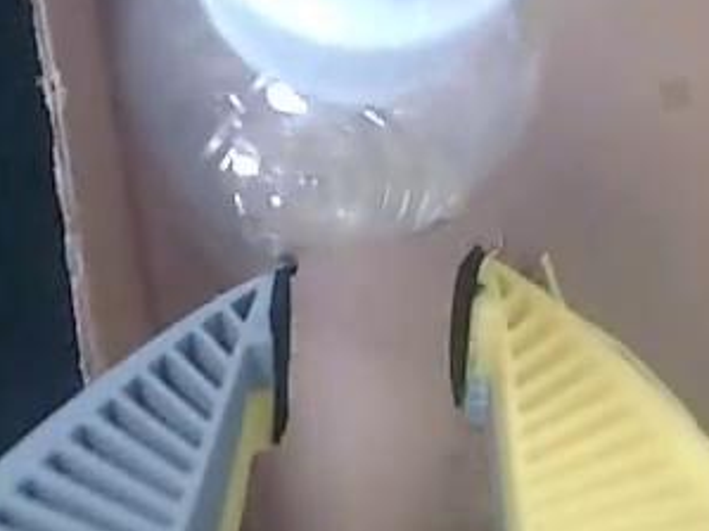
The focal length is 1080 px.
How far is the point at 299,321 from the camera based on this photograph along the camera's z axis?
0.629ft

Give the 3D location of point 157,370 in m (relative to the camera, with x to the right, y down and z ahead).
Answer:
(-0.020, 0.011, 0.115)

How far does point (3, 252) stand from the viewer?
18.8cm

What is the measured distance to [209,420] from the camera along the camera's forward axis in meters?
0.11

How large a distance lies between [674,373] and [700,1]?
0.07 metres

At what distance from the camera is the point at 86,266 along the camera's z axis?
0.14m

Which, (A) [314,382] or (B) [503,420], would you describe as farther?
(A) [314,382]

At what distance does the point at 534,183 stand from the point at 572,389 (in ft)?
0.30

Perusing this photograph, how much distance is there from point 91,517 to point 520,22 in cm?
13.7

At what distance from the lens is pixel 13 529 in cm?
9.5

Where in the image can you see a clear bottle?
[352, 110]

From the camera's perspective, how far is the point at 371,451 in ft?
0.63

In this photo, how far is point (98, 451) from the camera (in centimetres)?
10.4

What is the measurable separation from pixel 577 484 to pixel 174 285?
0.342 ft

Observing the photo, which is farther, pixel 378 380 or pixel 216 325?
pixel 378 380

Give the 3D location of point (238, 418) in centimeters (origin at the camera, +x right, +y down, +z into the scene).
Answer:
(-1.2, 1.6, 11.4)

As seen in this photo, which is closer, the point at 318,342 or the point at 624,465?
the point at 624,465

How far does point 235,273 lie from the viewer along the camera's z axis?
0.19 meters
